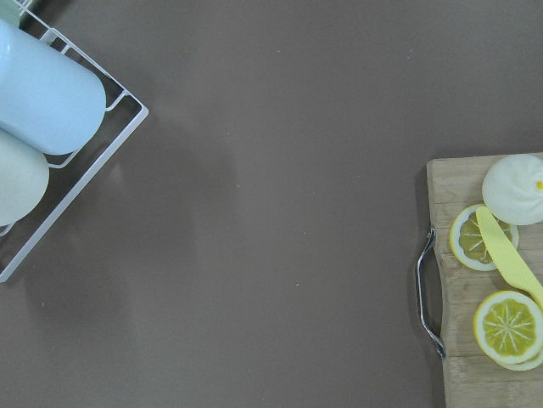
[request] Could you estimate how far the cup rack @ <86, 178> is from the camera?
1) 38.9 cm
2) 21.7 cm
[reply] 1) 38.9 cm
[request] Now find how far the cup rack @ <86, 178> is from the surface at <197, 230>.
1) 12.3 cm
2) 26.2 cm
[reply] 1) 12.3 cm
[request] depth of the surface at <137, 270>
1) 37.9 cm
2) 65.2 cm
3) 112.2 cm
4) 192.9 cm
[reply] 1) 37.9 cm
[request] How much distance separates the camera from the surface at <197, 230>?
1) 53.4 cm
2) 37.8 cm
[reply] 2) 37.8 cm
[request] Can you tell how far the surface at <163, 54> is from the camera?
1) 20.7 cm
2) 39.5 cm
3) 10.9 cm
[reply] 2) 39.5 cm
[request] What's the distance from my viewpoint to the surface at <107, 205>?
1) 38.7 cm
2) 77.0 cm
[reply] 1) 38.7 cm
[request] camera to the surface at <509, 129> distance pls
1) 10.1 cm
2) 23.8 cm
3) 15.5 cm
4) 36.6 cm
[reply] 4) 36.6 cm
